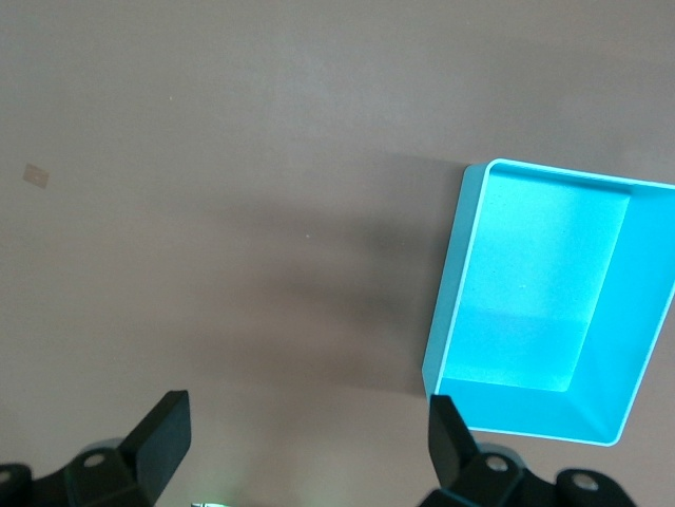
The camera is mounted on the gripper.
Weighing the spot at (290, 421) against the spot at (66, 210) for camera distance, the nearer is the spot at (66, 210).
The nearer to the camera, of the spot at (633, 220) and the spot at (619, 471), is the spot at (633, 220).
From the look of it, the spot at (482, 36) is 0.48m from the camera.
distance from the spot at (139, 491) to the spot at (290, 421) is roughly 0.55m
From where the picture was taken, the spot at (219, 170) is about 0.51m away.
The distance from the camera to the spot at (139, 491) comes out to 0.09m.
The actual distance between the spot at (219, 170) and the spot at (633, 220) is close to 0.53m.
